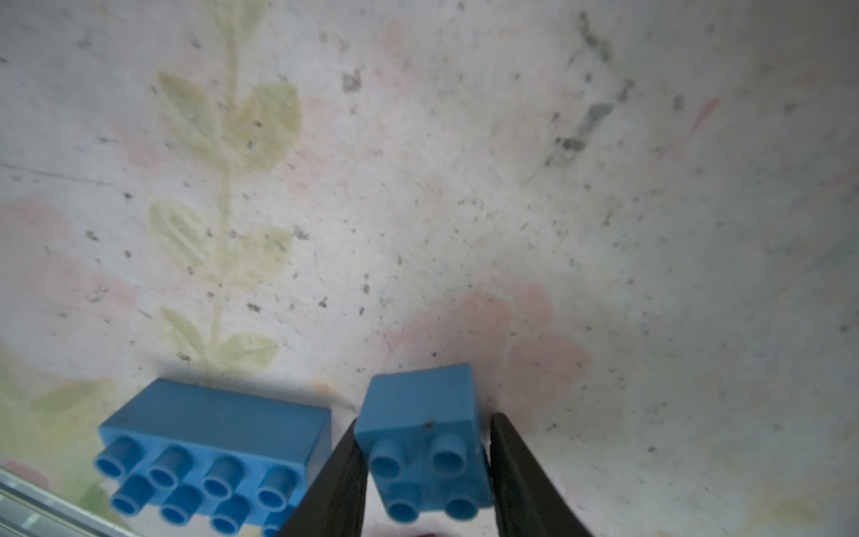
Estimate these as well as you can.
How far must I translate sideways so my jaws align with the long blue brick at 231,453? In centimetres, please. Round it. Number only. Use signs: + is right.
Answer:
-6
